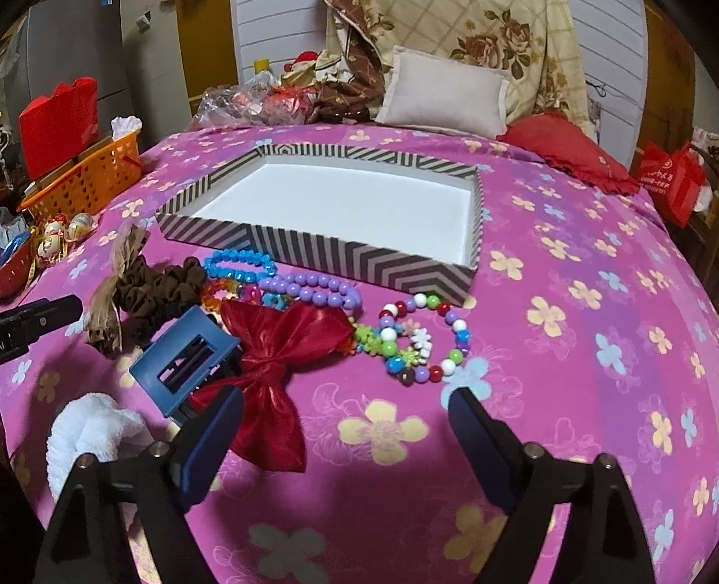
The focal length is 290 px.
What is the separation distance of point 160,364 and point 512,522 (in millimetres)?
185

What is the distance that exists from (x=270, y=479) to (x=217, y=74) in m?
1.563

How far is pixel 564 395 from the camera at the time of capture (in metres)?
0.153

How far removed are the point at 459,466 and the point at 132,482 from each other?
0.147m

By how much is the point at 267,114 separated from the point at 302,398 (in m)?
0.936

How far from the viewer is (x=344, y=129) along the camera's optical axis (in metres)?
0.608

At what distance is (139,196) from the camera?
1.342 feet

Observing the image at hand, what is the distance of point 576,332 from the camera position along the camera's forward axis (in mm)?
192

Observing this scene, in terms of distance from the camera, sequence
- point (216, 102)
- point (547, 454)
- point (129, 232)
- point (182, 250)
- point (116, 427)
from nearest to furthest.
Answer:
point (547, 454)
point (116, 427)
point (129, 232)
point (182, 250)
point (216, 102)

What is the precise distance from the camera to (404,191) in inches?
13.80

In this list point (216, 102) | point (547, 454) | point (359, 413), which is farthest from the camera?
point (216, 102)

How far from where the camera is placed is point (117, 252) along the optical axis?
189 millimetres

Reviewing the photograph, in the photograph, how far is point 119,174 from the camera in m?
0.430

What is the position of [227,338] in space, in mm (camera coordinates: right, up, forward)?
(-82, -28, 166)

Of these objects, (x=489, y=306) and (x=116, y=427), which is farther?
(x=489, y=306)

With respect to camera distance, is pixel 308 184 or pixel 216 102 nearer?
pixel 308 184

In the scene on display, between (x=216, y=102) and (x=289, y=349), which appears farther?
(x=216, y=102)

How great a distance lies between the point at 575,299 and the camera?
0.219 meters

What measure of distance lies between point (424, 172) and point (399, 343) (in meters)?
0.275

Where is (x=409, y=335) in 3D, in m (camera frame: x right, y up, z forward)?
(0.033, -0.028, 0.187)

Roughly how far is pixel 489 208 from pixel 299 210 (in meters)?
0.232

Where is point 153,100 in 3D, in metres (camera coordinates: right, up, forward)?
(-1.197, 1.187, 1.125)

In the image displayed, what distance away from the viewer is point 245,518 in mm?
105
